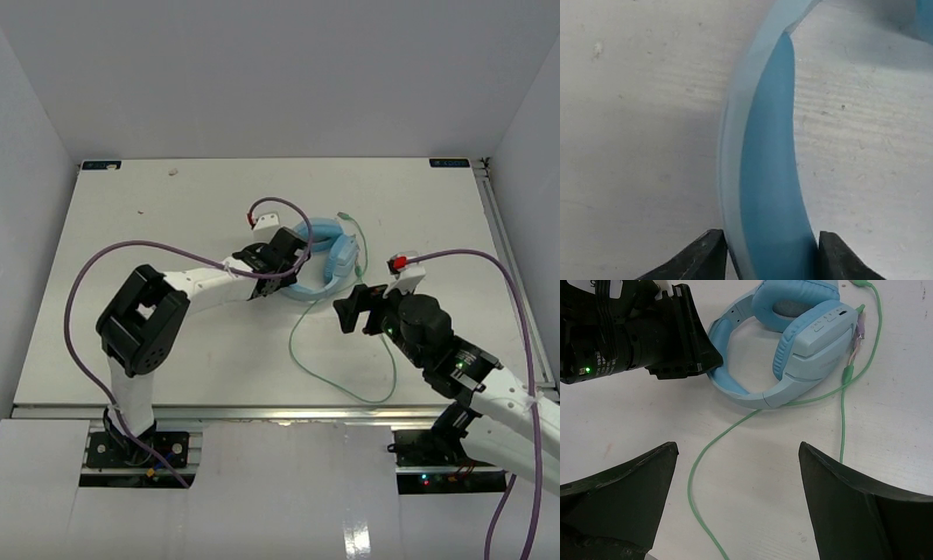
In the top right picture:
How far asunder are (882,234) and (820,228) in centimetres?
2.8

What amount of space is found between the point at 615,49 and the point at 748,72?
2.63 inches

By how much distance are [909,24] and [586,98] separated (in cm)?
13.4

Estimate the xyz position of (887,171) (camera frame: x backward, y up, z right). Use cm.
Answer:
(-18.0, -1.3, 6.1)

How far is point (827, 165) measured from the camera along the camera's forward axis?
178 mm

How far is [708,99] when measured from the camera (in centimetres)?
17.4

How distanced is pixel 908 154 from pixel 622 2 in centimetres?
13.0

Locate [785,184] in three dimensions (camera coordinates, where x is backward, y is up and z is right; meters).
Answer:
(-0.131, -0.014, 0.012)

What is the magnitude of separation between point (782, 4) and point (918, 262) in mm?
127

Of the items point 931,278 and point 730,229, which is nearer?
point 730,229

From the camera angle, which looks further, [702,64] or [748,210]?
[702,64]

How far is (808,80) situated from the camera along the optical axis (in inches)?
6.98

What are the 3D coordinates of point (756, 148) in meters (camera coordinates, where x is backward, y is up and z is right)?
(-0.130, -0.003, 0.003)

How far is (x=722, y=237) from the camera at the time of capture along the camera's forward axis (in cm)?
13.6

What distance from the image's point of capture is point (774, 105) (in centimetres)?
13.1

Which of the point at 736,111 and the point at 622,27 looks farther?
the point at 622,27

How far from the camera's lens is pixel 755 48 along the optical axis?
129 millimetres

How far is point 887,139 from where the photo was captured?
180 millimetres

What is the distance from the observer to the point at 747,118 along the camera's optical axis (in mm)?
129

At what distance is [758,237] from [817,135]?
2.50 inches

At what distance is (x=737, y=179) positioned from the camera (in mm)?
129
